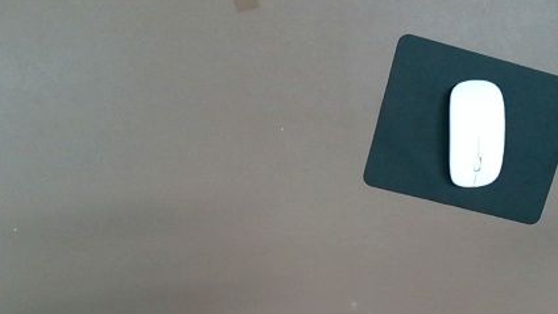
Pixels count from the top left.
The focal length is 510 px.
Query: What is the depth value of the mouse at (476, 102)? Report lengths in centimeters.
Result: about 53.7 cm
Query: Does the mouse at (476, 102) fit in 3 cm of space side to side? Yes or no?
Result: no
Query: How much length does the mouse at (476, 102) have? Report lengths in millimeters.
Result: about 113 mm
